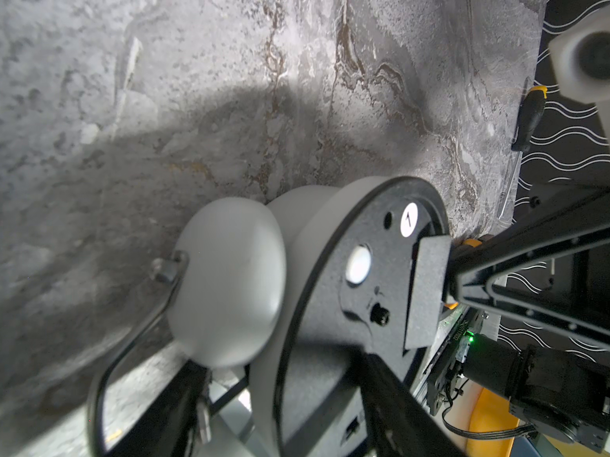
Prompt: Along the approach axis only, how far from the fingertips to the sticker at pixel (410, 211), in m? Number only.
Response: 0.026

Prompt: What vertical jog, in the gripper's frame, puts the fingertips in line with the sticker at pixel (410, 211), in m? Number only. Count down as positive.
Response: -0.048

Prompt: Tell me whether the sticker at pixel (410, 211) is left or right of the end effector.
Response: right

